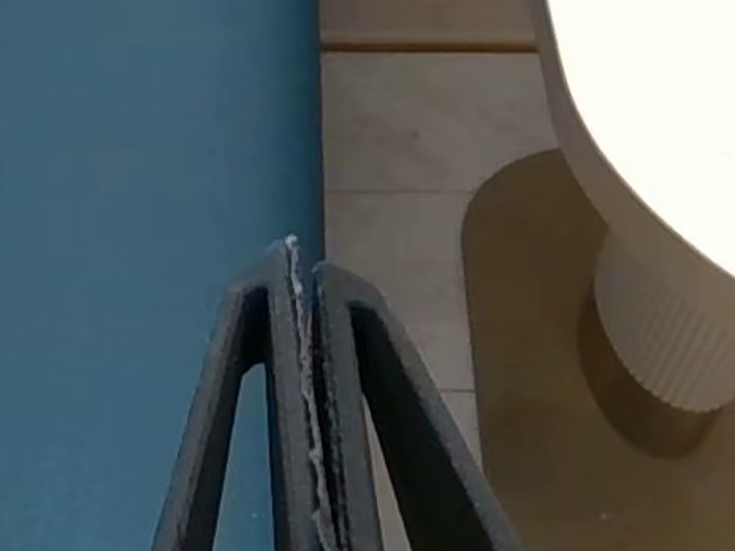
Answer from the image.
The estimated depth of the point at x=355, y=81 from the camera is 5.4 feet.
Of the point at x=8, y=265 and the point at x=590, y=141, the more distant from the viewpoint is the point at x=8, y=265.
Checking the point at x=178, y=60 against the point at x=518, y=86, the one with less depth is the point at x=178, y=60.
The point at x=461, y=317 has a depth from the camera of 4.4 feet.
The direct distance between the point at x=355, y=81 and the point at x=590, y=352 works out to 2.0 feet.
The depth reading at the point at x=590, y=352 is 4.1 feet.
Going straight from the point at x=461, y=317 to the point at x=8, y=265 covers 2.4 feet.
